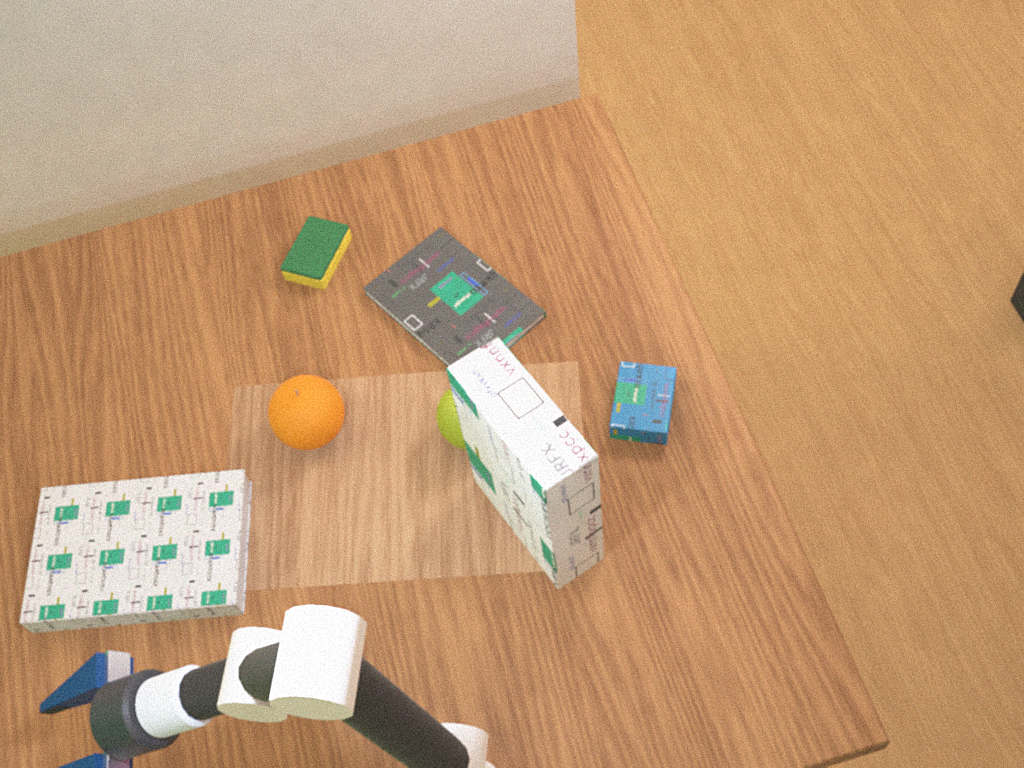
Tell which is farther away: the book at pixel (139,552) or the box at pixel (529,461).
book

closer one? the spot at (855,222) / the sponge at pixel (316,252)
sponge at pixel (316,252)

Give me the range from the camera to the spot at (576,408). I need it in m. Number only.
1.35

